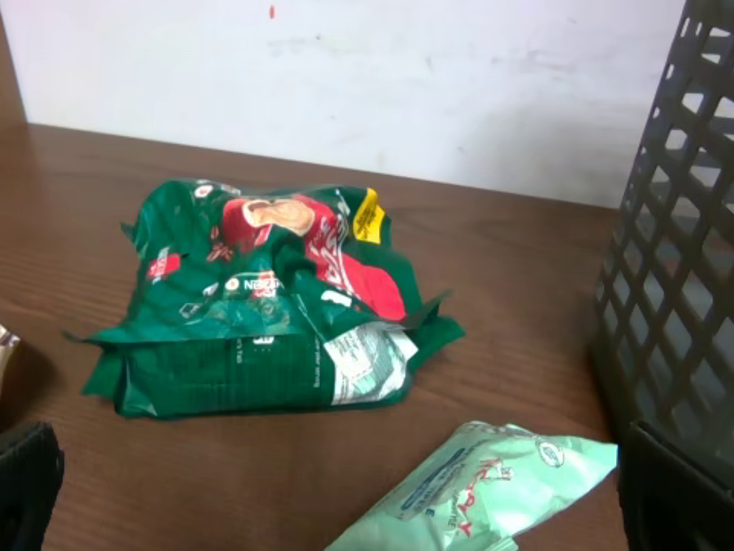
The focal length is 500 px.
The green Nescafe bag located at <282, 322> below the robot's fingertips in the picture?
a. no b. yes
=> a
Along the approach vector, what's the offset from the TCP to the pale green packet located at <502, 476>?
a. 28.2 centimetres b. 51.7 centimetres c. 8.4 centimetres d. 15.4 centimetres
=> c
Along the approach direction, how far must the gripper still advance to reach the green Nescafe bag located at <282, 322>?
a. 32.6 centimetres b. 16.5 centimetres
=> b
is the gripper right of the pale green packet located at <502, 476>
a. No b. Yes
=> a
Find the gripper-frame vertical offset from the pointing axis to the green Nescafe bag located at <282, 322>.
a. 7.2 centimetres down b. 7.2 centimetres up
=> a
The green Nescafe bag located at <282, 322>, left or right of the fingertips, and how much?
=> 1.0 centimetres to the left
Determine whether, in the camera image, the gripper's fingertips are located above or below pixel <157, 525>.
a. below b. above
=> b
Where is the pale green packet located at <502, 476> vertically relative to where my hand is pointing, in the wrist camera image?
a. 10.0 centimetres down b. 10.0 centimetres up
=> a
